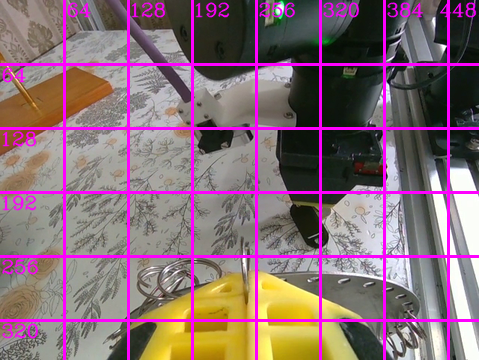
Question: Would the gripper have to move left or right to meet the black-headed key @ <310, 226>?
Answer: Right

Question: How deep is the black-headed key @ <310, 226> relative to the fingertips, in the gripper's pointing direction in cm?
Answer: About 14.5 cm

